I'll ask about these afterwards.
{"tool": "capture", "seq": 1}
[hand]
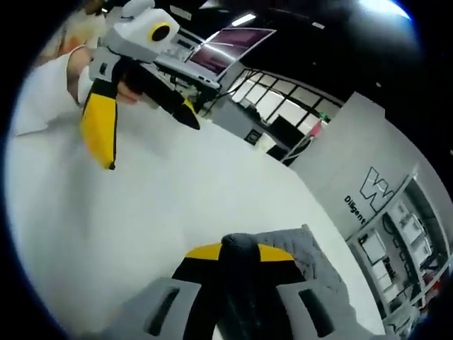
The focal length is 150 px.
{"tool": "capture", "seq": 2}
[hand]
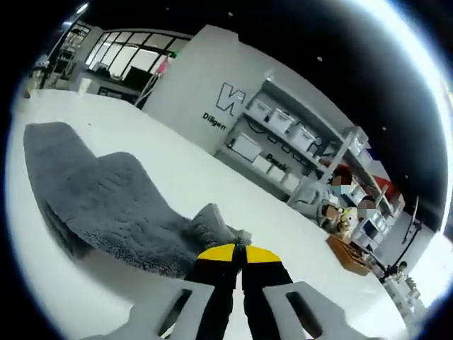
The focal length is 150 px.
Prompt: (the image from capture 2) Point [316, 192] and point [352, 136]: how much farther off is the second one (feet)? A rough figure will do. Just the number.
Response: 2

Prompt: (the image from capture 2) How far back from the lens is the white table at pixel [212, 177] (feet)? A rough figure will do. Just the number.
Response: 2

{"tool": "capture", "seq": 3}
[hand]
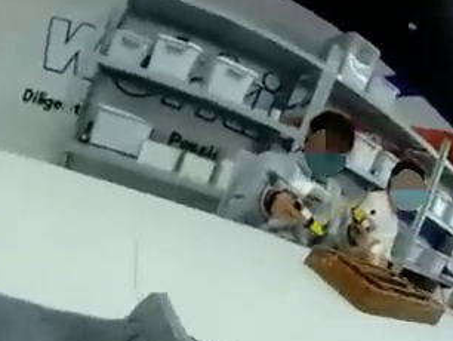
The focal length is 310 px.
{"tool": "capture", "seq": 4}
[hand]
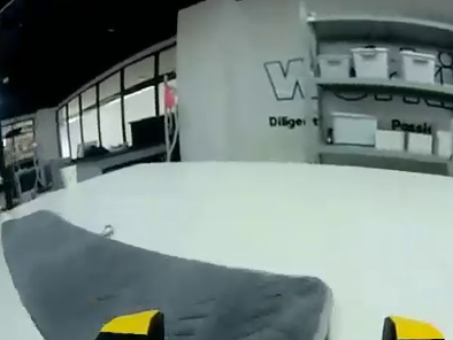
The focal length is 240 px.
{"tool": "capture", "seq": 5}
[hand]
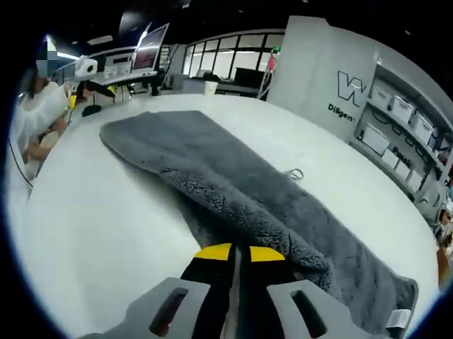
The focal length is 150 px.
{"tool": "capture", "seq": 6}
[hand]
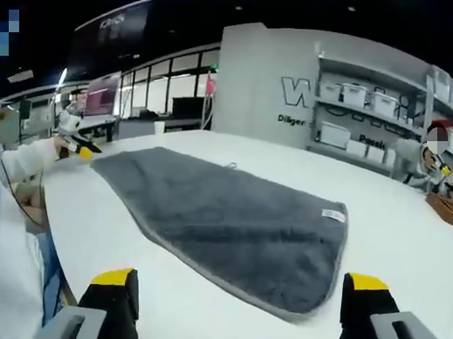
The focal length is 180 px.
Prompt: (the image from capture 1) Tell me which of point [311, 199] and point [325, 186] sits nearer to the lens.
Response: point [311, 199]

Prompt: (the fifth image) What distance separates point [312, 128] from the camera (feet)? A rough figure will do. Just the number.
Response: 2

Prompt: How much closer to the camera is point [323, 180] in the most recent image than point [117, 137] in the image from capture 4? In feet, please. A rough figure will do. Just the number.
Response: 14

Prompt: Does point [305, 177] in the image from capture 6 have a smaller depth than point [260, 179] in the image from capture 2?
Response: yes

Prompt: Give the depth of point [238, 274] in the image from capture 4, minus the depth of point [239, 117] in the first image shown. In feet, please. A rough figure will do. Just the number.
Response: -7

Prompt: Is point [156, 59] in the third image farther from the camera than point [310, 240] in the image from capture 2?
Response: yes

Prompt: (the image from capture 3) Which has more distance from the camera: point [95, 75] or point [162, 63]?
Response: point [95, 75]

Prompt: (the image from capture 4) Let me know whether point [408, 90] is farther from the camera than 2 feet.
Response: yes

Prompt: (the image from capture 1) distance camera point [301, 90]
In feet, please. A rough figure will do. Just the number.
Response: 11

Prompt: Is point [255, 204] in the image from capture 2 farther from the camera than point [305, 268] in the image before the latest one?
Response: yes

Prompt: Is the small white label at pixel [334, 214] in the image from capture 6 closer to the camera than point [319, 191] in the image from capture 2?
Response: yes

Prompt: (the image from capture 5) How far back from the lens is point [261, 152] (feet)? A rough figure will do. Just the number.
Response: 1

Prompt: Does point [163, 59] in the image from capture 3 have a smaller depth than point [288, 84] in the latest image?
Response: yes

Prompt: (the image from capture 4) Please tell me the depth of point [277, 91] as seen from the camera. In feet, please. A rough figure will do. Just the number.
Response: 8

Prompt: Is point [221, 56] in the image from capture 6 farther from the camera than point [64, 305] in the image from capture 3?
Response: yes

